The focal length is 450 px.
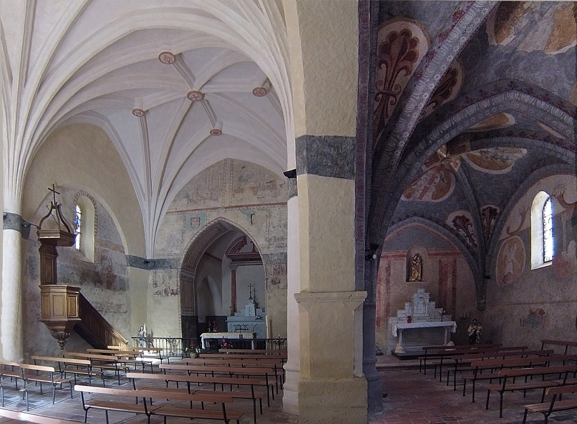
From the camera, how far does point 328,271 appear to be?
438 cm

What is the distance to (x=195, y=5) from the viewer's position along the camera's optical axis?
9.91 metres

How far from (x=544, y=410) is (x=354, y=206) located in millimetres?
4080

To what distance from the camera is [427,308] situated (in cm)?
1711

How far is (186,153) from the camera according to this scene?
55.9ft

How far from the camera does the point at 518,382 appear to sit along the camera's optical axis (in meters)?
10.2

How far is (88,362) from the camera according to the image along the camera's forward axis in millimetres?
9391

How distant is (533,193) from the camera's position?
14891mm

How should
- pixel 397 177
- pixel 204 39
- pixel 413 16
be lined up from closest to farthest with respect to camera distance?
1. pixel 413 16
2. pixel 397 177
3. pixel 204 39

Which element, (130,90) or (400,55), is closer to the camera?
(400,55)

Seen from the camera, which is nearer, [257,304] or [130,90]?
[130,90]

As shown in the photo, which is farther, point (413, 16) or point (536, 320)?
point (536, 320)

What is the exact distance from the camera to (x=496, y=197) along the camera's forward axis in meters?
16.3

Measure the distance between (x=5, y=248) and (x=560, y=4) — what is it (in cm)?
1314

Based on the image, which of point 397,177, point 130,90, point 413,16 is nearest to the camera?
point 413,16

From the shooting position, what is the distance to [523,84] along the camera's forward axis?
32.5ft

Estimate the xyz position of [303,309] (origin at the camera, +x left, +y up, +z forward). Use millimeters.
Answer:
(-147, -938, 4352)

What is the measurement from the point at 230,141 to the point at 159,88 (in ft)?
12.5

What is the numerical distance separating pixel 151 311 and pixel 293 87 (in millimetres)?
15112

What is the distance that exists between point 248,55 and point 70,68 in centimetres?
475

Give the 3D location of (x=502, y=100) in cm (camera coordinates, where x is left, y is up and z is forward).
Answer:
(-473, 246, 998)

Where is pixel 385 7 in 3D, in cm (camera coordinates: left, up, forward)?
(-154, 326, 720)

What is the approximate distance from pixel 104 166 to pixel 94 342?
5.70 metres
